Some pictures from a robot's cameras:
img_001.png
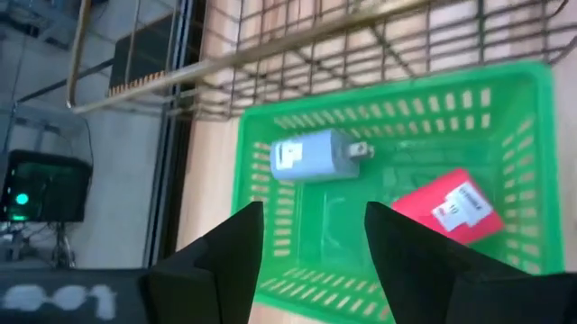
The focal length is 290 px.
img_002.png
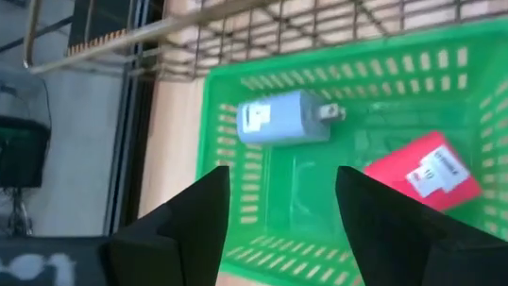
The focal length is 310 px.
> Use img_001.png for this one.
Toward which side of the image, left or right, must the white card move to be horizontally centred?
left
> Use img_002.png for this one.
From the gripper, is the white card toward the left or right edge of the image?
right
